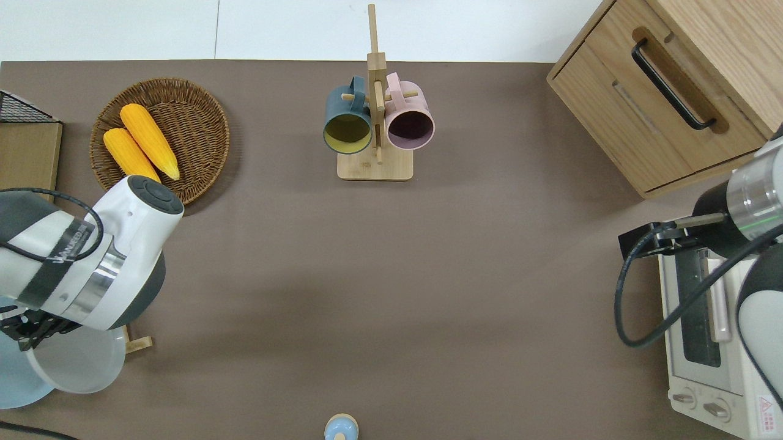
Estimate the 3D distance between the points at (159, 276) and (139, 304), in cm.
4.0
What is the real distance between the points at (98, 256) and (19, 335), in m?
0.282
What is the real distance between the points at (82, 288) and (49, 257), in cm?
4.0
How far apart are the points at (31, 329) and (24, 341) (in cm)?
2.5
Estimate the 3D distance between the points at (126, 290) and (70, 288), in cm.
4.7
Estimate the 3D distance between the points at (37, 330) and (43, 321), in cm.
2.5
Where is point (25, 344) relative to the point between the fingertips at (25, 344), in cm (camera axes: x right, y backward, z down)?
1.2, 1.3, -0.4
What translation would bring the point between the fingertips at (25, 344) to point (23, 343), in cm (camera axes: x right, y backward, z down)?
1.3, 1.9, -0.7
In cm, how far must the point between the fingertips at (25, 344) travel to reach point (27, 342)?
2.6
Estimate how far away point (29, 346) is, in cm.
61.2
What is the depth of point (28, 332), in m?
0.590
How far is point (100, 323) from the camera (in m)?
0.439
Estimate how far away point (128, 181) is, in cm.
48.4
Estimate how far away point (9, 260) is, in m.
0.384
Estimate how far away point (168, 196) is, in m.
0.513
